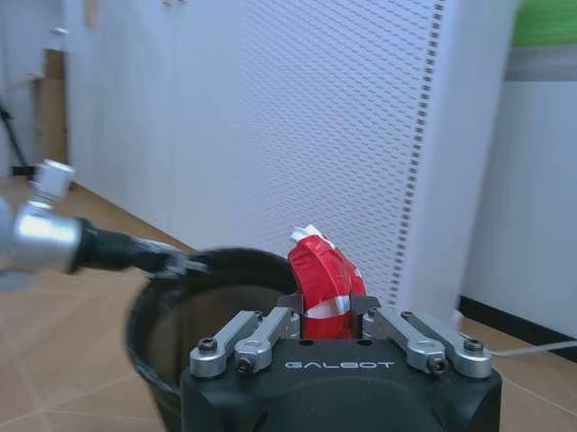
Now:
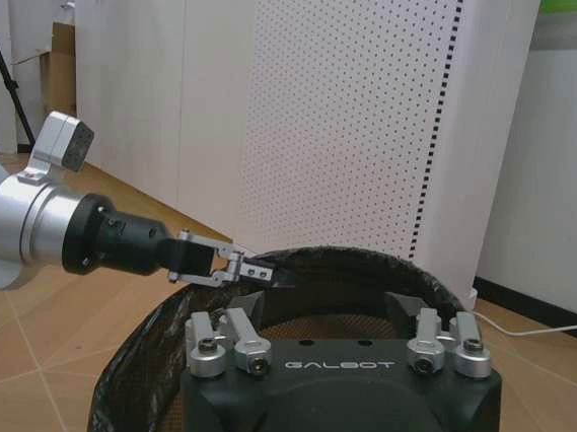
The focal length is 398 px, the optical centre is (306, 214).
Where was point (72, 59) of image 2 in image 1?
[63, 84]
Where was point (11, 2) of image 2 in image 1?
[2, 29]
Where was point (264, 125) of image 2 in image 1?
[251, 160]
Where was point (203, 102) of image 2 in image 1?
[193, 133]
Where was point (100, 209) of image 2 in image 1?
moved
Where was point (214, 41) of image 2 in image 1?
[202, 75]
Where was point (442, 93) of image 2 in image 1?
[416, 139]
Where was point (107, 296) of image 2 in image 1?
[104, 329]
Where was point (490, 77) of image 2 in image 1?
[462, 119]
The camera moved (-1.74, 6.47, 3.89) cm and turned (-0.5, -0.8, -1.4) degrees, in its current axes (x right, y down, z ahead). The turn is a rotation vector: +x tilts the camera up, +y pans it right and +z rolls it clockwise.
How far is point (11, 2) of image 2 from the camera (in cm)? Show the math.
In image 1: (2, 29)
Lens distortion: small
Corrected for the turn = (2, 29) rotated by (0.5, 0.8, 1.4) degrees = (14, 19)
Shift in y = 19 - 2 = 17 px
Pixels from centre = 19 - 214 = -195 px
Depth = (focal length × move down - pixels from centre × move ahead) / shift = (398 × 6.47 - (-195) × 3.89) / 17 = (2575.06 - (-758.55)) / 17 = 3333.61 / 17 = 196.1 cm
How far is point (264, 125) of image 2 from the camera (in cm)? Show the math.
In image 1: (251, 160)
Lens distortion: small
Corrected for the turn = (251, 160) rotated by (0.5, 0.8, 1.4) degrees = (258, 155)
Shift in y = 155 - 125 = 30 px
Pixels from centre = 155 - 214 = -59 px
Depth = (focal length × move down - pixels from centre × move ahead) / shift = (398 × 6.47 - (-59) × 3.89) / 30 = (2575.06 - (-229.51)) / 30 = 2804.57 / 30 = 93.5 cm
